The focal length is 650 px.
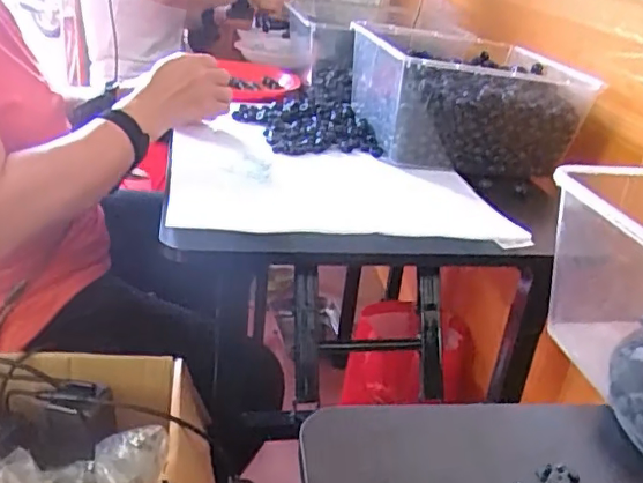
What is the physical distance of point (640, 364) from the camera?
472 millimetres

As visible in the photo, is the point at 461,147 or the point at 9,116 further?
the point at 461,147

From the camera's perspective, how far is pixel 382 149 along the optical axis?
2.969 feet

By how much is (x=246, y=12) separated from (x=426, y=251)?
1.165 m

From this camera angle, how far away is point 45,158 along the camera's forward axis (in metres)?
0.699

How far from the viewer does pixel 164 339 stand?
2.997 ft

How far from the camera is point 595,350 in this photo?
0.538 metres

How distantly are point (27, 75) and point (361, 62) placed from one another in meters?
0.531

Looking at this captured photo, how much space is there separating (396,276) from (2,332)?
103.9 centimetres

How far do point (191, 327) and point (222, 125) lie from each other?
30.0 cm

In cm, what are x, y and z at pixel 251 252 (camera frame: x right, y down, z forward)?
(-6.9, 1.1, 63.7)

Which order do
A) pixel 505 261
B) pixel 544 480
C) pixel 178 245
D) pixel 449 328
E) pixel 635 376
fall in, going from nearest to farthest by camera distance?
pixel 544 480 → pixel 635 376 → pixel 178 245 → pixel 505 261 → pixel 449 328

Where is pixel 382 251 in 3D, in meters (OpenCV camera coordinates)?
(0.063, 0.010, 0.665)

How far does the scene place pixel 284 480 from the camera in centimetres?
129.4

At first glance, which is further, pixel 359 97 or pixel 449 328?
pixel 449 328

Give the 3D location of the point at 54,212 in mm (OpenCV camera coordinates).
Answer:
(-281, -31, 684)

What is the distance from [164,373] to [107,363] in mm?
64

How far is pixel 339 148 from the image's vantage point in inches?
35.82

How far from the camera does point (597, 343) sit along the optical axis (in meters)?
0.537

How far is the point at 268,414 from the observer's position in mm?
772

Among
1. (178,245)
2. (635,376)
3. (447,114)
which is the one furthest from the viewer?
(447,114)

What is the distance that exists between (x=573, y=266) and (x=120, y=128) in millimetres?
541

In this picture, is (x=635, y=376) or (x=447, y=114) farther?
(x=447, y=114)
